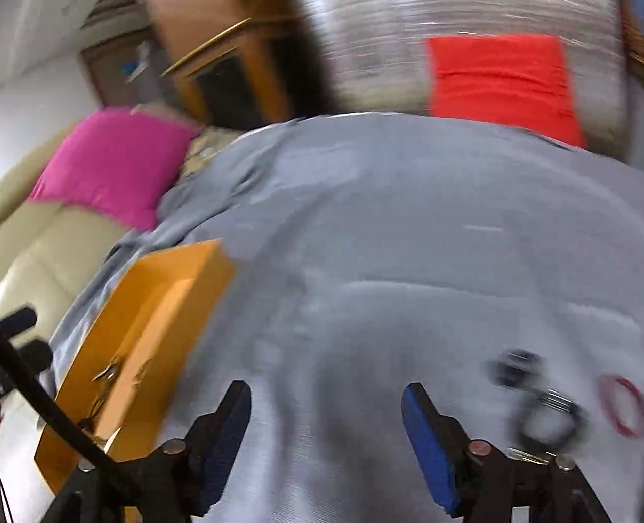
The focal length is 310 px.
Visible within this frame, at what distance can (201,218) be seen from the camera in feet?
2.12

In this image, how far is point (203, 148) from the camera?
2.572ft

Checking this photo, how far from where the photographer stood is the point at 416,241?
36.6 cm

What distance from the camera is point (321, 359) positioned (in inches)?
10.89

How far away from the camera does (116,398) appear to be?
31.3 centimetres

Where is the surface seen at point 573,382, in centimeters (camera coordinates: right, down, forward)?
(19.8, 8.5, 16.8)

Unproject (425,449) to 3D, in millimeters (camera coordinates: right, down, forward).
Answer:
(32, 56, 78)

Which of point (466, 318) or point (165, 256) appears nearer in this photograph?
point (466, 318)

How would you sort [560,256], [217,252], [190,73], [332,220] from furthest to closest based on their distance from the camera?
[190,73] > [332,220] > [217,252] > [560,256]

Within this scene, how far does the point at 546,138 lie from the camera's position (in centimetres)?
51.3

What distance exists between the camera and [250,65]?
82.8cm

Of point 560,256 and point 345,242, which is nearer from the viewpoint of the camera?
point 560,256

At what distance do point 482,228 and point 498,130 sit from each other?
1.248 ft

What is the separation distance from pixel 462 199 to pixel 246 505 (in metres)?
0.45

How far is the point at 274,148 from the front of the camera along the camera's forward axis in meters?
0.68

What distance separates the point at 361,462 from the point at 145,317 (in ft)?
1.26

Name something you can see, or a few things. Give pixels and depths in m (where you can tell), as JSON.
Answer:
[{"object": "red cushion", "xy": [504, 82], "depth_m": 0.589}, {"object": "loose rings", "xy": [549, 414]}]

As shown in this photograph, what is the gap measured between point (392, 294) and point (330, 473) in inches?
7.24
